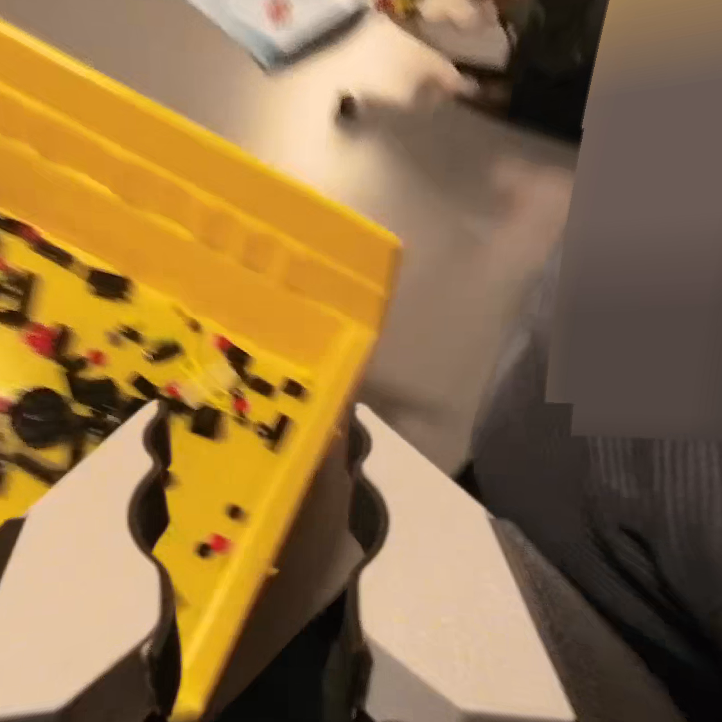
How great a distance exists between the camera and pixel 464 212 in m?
0.444

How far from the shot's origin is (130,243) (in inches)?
11.34

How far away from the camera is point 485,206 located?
457 millimetres

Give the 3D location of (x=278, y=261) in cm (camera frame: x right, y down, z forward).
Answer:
(-4.4, -4.7, 26.8)

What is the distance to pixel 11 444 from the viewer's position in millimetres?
228

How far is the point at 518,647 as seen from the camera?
70 millimetres

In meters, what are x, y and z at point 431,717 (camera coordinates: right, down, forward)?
(0.009, 0.045, 0.060)

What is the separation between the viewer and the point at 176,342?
0.289m

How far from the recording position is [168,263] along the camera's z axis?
0.289m

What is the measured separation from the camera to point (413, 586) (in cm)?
7.7

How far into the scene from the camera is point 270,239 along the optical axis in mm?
261
